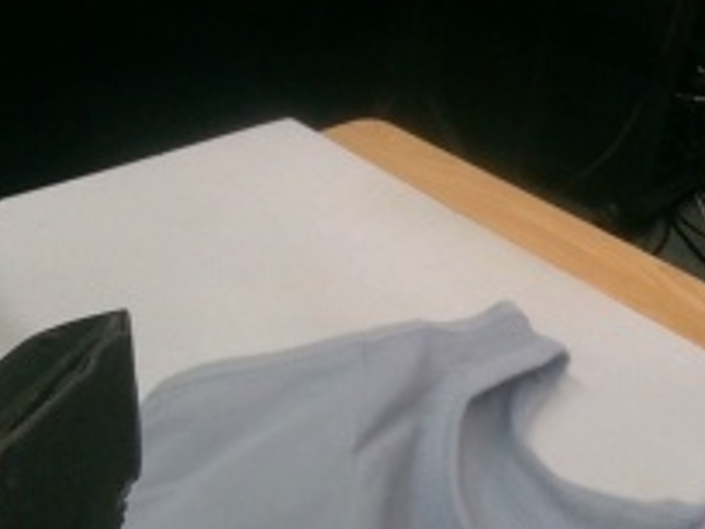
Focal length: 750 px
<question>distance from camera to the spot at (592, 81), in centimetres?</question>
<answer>148.8</answer>
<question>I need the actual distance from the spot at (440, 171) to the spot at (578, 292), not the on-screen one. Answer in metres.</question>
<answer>0.209</answer>
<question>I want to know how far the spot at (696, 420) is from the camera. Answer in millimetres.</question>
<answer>372</answer>
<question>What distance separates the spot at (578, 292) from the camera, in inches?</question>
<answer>18.2</answer>
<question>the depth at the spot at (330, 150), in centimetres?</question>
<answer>61.3</answer>
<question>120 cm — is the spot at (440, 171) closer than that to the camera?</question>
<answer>yes</answer>
